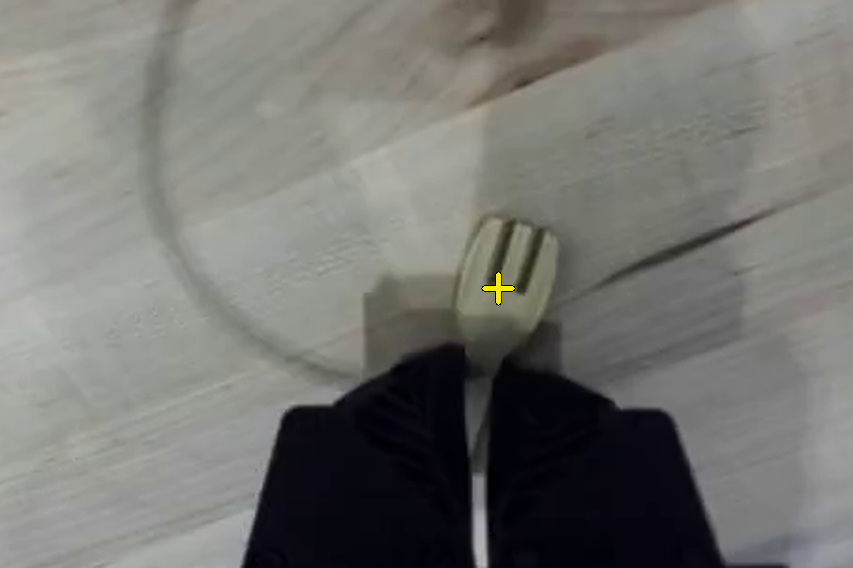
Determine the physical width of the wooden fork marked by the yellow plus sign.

2.7 centimeters

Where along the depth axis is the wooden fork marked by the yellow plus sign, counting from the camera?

19.3 centimeters

